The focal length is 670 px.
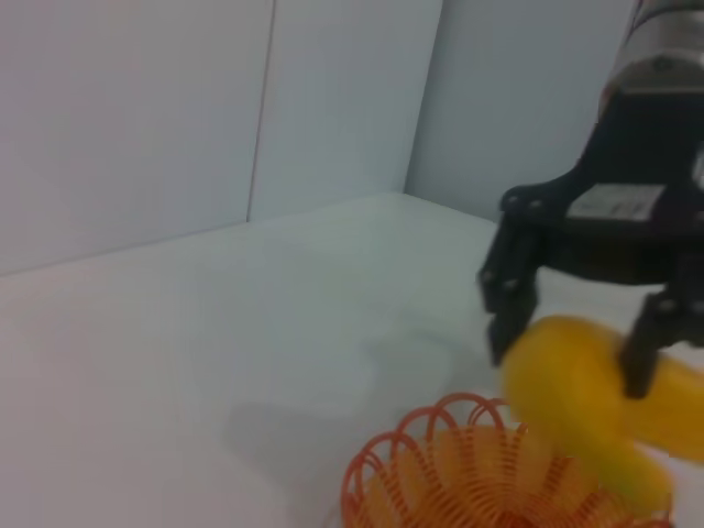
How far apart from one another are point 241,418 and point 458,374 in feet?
0.592

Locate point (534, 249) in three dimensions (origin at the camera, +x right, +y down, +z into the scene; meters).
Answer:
(0.089, -0.008, 0.316)

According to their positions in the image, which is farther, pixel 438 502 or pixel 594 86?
pixel 594 86

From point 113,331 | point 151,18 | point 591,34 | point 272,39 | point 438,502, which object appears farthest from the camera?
point 591,34

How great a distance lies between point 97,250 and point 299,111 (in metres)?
0.297

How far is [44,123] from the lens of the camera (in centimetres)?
50.2

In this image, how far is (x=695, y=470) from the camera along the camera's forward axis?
17.27 inches

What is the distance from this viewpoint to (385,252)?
752 millimetres

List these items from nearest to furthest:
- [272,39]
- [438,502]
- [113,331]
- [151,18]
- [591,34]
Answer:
[438,502], [113,331], [151,18], [272,39], [591,34]

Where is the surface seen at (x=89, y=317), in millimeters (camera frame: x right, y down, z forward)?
(-183, 36, 485)

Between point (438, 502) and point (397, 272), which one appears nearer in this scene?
point (438, 502)

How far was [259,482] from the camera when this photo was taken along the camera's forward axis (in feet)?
1.146

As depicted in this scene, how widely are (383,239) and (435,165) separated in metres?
0.310

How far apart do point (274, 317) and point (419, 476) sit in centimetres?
24.4

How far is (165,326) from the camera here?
0.493 meters

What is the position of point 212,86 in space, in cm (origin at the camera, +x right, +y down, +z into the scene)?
(-12.5, -17.2, 64.0)

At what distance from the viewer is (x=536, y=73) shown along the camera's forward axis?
3.127 ft

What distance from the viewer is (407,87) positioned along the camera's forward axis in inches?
38.66

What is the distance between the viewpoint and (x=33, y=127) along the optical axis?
0.496 m

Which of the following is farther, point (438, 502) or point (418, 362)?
point (418, 362)

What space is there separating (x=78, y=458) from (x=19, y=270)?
0.238 metres

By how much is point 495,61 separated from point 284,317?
614 mm

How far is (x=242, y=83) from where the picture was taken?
673 millimetres
